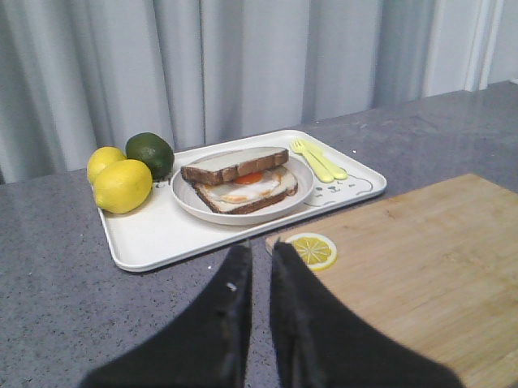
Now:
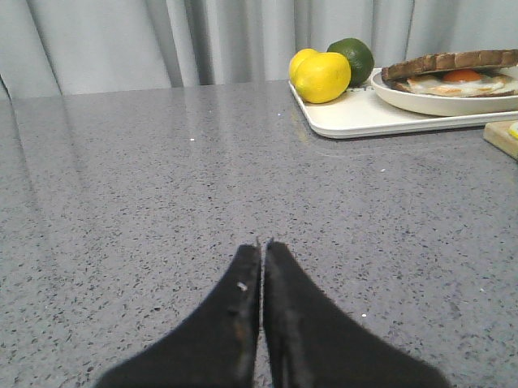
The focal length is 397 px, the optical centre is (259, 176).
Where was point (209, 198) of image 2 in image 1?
out of view
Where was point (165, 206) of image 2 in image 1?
out of view
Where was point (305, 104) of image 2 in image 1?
[109, 218]
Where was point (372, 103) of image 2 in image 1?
[175, 208]
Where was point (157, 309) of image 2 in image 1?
out of view
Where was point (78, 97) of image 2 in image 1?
out of view
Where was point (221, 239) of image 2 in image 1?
out of view
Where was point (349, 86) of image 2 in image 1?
[154, 179]
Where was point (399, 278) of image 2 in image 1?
out of view
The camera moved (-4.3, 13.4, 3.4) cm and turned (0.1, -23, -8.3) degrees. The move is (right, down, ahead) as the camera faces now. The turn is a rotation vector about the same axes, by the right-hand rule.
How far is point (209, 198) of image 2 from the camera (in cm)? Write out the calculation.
Same point in image 1: out of view, so can't triangulate
Estimated depth: about 31.9 cm
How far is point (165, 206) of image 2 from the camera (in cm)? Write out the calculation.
Same point in image 1: out of view, so can't triangulate
Estimated depth: about 31.3 cm
